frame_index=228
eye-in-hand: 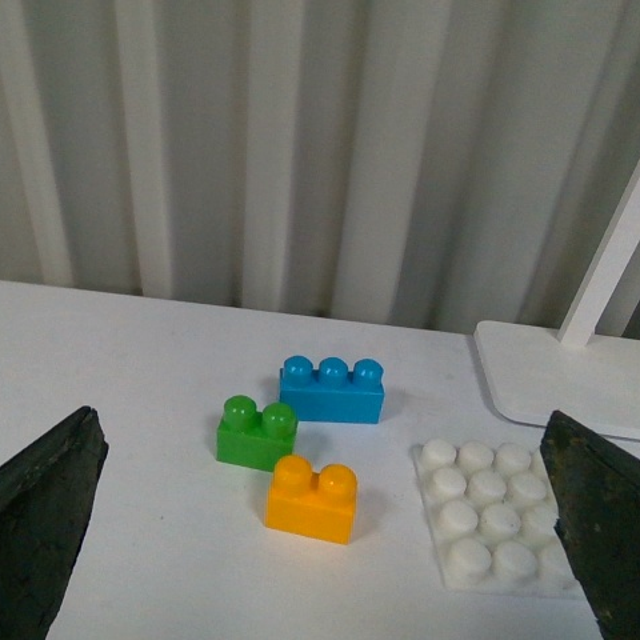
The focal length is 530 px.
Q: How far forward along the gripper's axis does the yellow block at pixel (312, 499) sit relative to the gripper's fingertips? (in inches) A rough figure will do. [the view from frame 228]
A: approx. 8 inches
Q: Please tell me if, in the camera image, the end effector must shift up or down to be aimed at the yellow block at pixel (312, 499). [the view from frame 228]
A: down
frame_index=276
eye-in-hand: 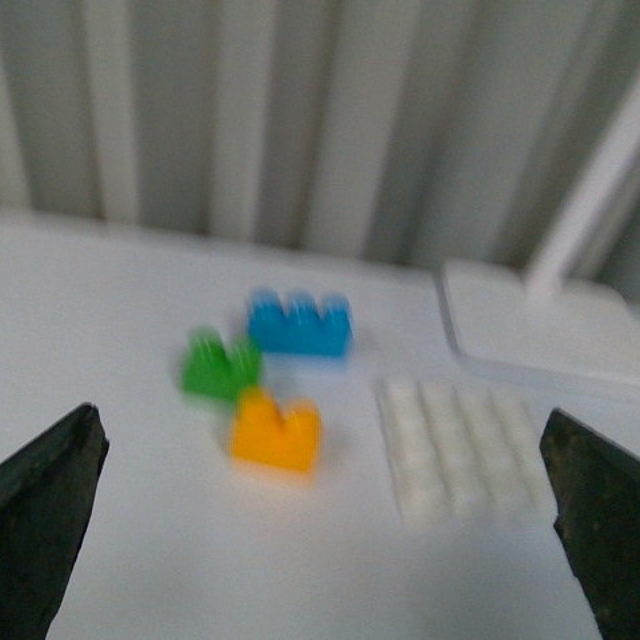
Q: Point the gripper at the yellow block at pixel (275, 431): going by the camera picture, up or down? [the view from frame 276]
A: down
